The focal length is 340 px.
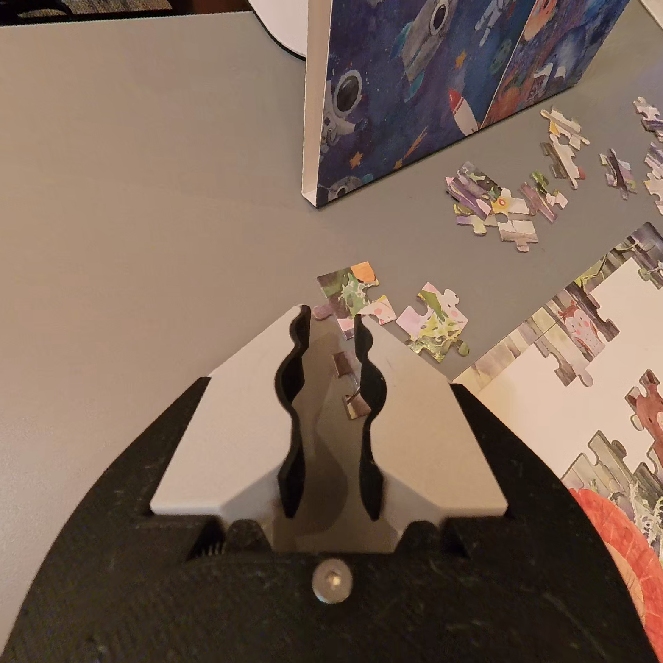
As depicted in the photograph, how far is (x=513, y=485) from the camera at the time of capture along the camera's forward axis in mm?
66

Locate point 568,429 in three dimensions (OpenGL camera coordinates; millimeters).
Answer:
(133, -55, -185)

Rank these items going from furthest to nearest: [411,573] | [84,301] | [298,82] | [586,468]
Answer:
[298,82] > [586,468] > [84,301] > [411,573]

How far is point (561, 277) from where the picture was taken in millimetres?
224

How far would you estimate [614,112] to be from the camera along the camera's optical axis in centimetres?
31.7

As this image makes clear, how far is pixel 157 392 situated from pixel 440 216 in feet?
0.591

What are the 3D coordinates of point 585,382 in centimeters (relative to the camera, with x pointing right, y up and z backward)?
(15.3, -3.1, -20.0)

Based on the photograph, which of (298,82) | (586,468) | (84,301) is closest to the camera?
(84,301)

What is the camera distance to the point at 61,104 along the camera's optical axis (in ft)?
0.529

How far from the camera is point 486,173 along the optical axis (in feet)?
0.773

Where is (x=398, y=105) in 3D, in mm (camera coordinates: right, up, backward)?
(33, 109, -170)

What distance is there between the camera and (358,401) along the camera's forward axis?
15.6 centimetres

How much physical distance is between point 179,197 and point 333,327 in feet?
0.306

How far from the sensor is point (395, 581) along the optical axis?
0.158 feet

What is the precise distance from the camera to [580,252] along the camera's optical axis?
0.784 feet

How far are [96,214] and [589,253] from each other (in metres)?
0.297

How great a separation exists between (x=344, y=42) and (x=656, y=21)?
21.67 inches

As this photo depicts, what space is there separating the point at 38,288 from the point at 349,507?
149 mm

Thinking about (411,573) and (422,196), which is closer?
(411,573)

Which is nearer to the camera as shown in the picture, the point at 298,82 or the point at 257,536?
the point at 257,536

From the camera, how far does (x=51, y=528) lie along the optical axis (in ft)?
0.363

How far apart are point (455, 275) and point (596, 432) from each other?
0.122 metres
